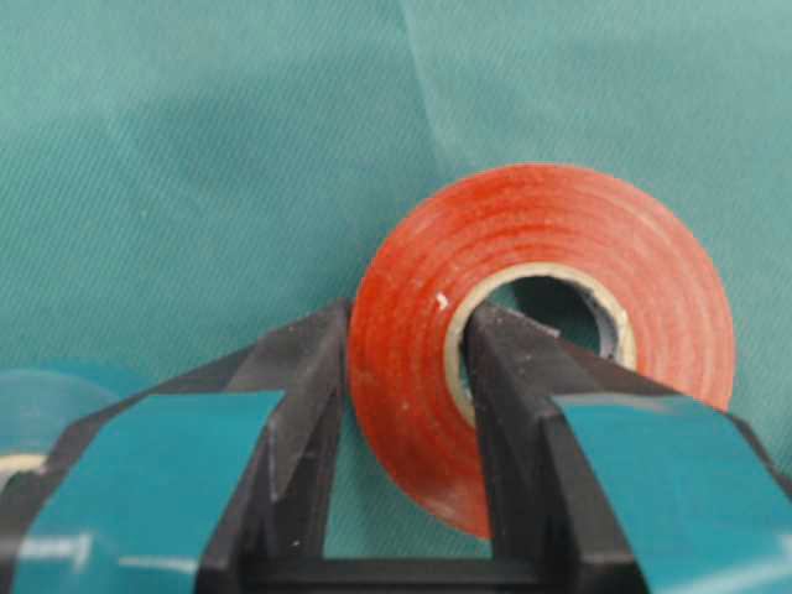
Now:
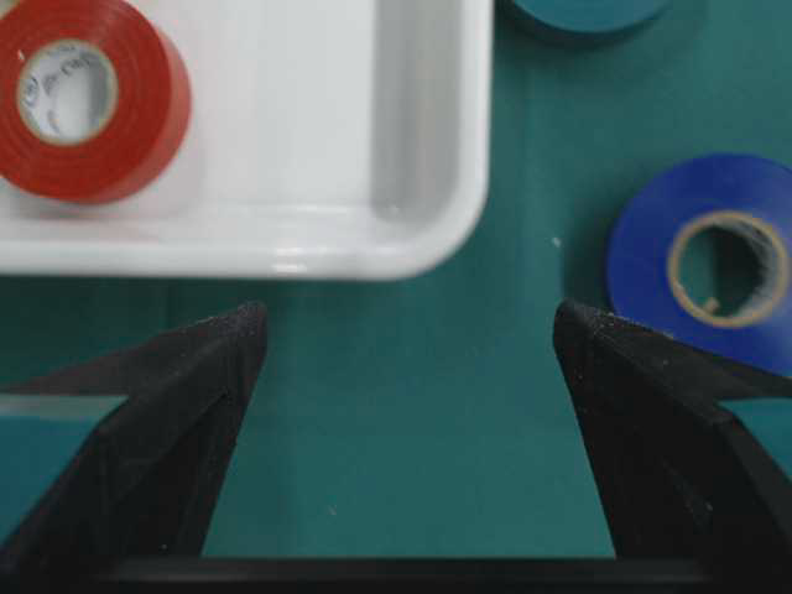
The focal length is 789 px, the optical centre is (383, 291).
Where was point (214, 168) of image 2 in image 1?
out of view
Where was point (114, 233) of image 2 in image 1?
out of view
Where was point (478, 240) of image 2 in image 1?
out of view
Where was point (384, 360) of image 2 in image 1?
out of view
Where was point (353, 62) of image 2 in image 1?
out of view
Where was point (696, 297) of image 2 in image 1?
out of view
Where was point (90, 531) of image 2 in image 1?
on the gripper
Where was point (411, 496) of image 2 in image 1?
out of view
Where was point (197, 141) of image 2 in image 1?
out of view
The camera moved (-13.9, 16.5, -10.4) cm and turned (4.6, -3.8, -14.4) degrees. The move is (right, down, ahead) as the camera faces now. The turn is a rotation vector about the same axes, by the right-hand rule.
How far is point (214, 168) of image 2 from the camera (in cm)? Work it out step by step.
In image 1: out of view, so can't triangulate
Depth by eye ≈ 28.3 cm
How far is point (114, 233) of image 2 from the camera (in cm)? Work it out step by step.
In image 1: out of view, so can't triangulate
Depth by eye ≈ 26.2 cm
